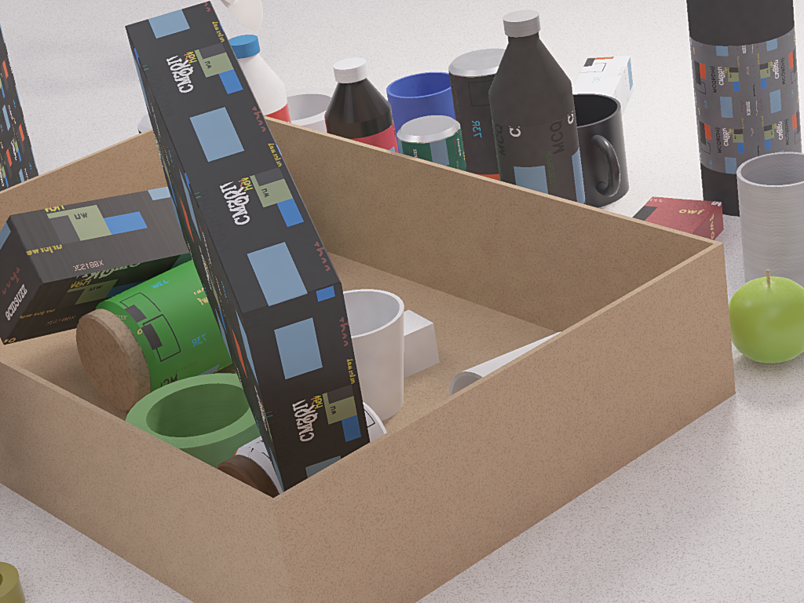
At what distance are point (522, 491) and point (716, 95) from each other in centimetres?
50.0

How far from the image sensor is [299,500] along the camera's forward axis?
106.6cm

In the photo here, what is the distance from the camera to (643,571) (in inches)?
45.11

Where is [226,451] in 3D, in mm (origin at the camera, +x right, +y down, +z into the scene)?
(-121, 104, 1275)

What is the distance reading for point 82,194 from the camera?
1625mm

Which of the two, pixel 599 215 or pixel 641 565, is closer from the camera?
pixel 641 565

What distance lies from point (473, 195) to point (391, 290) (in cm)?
14.2

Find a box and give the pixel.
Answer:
(251, 244)

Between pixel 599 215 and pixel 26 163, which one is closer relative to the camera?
pixel 599 215

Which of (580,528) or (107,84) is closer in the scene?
(580,528)

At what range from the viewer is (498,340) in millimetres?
1447

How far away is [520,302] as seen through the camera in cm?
146.5

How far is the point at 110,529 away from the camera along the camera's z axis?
4.086 feet

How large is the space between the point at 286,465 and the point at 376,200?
0.454 m

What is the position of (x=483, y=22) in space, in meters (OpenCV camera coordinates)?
(0.096, -0.331, 2.189)

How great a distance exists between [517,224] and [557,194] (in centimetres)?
12.6

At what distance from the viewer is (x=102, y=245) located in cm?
142.3

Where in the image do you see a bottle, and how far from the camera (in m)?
[535,115], 1.511 m

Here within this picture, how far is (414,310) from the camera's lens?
4.975 ft
